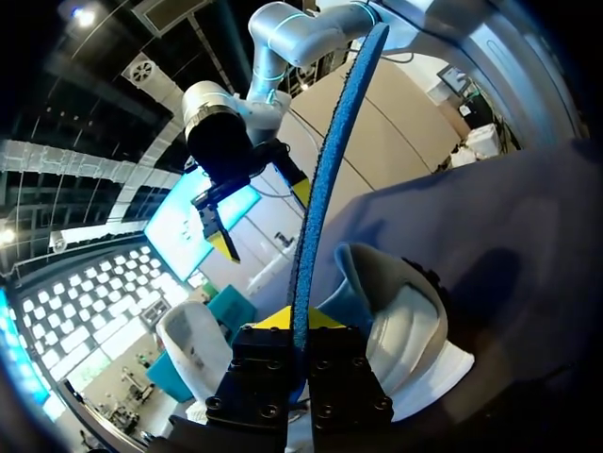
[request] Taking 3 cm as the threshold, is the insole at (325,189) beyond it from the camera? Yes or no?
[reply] yes
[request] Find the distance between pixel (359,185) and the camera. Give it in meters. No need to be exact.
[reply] 2.12
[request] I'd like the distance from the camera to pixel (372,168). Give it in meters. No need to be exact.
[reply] 2.09
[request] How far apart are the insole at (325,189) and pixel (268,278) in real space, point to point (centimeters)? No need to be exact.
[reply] 192
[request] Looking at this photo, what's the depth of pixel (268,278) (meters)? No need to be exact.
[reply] 1.89
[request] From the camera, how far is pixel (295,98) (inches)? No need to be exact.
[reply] 75
